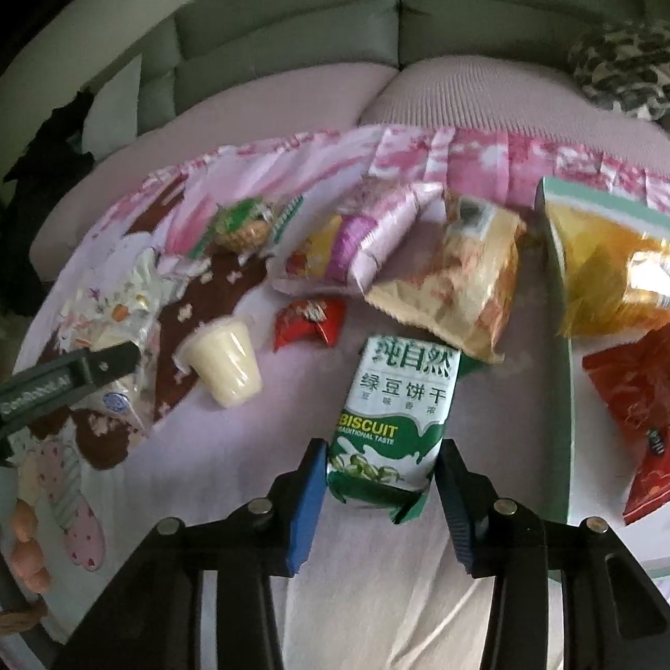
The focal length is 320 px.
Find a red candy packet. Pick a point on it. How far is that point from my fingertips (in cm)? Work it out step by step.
Where the fingertips would meet: pixel (381, 451), depth ≈ 12.9 cm
Red candy packet: pixel (319, 317), depth ≈ 15.8 cm
Ahead = object depth − fingertip depth = 15.8 − 12.9 = 2.9 cm
Right of the fingertips ≈ -3.1 cm
Down from the fingertips ≈ -6.0 cm
Straight-line distance = √(ahead² + right² + down²) = √(2.9² + (-3.1)² + (-6.0)²) = 7.3 cm
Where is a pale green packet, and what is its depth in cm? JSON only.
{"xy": [388, 436], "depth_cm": 10.3}
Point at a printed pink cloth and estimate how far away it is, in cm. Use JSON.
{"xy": [502, 168], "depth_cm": 21.5}
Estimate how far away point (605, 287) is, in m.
0.108
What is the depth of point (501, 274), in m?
0.135
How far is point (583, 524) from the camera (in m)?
0.064
